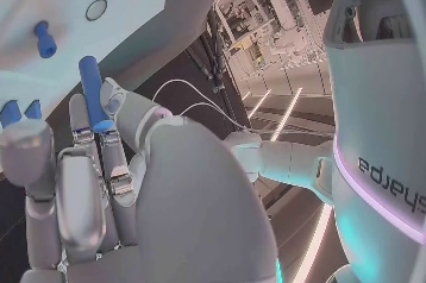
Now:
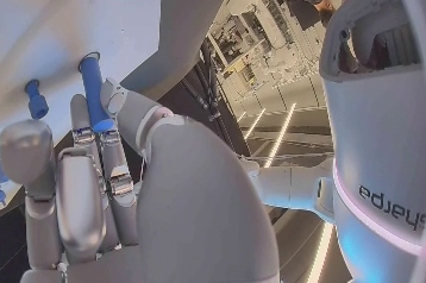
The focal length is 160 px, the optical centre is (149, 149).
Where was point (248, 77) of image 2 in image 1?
[255, 56]
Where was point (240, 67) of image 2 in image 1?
[248, 44]
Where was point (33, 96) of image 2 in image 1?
[42, 36]
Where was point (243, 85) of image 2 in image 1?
[249, 63]
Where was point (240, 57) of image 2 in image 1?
[249, 34]
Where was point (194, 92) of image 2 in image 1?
[199, 62]
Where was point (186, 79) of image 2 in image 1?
[191, 48]
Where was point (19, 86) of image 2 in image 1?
[29, 26]
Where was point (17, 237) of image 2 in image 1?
[20, 203]
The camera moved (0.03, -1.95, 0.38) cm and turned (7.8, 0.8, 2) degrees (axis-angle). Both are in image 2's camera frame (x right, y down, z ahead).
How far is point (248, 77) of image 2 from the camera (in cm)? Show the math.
Same point in image 1: (255, 56)
Lens distortion: too large to triangulate
Depth ≈ 297.6 cm
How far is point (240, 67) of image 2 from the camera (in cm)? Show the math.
Same point in image 1: (248, 44)
Lens distortion: too large to triangulate
Depth ≈ 285.9 cm
